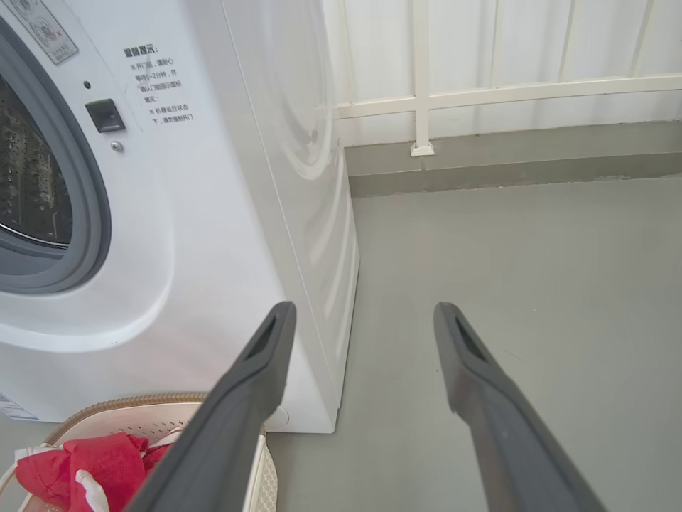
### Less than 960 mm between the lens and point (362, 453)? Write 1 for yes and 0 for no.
1

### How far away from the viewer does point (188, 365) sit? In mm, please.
Somewhere near 438 mm.

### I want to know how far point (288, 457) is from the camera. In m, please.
About 0.513 m from the camera.

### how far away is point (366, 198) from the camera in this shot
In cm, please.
About 111.9 cm.

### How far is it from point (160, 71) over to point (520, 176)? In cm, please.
Best guess: 103.7 cm.

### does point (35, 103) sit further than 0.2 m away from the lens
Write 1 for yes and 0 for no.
1

